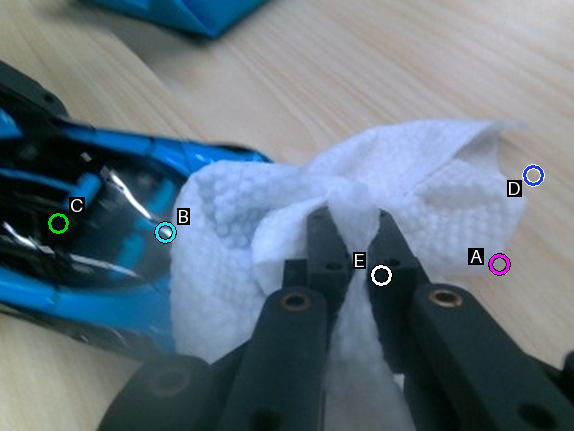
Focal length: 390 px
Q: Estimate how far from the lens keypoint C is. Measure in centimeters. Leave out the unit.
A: 10.7
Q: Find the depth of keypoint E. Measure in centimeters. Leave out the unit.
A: 7.2
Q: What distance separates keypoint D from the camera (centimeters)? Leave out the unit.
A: 13.4
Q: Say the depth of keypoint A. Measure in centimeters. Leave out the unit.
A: 11.8
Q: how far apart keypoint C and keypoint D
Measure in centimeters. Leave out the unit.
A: 15.3
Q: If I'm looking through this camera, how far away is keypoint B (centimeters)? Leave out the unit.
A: 10.7
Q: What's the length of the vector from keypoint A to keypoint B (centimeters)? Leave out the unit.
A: 10.0
